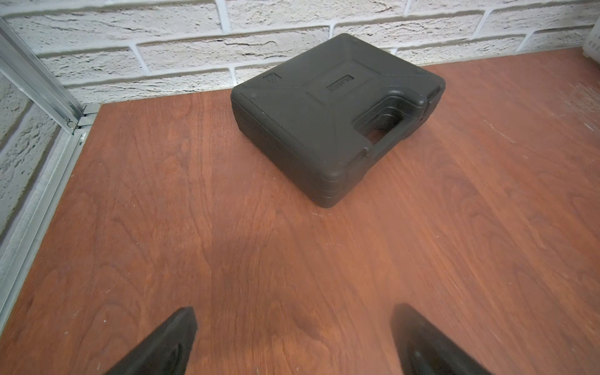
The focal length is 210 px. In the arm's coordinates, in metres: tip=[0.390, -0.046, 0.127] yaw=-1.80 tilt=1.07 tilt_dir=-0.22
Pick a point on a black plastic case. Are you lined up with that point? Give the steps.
Black plastic case: at (315, 110)
Spot straight below the gripper: (298, 325)
Offset right in the image ~ 0.021 m
Offset up in the image ~ 0.200 m
Image right, in the arm's axes = (cos(yaw), sin(yaw)) = (cos(-1.80), sin(-1.80)) = (-0.227, -0.974)
Image up, in the arm's axes = (-sin(yaw), cos(yaw)) = (0.974, -0.227)
Move = offset right * image right + offset up * image up = 0.021 * (-0.227, -0.974) + 0.200 * (0.974, -0.227) = (0.190, -0.066) m
Goal = tip + move = (0.390, -0.046) + (0.190, -0.066) = (0.580, -0.112) m
Length of the move = sqrt(0.190**2 + (-0.066)**2) = 0.201 m
Lined up (within 0.02 m)? 0.201 >= 0.02, so no
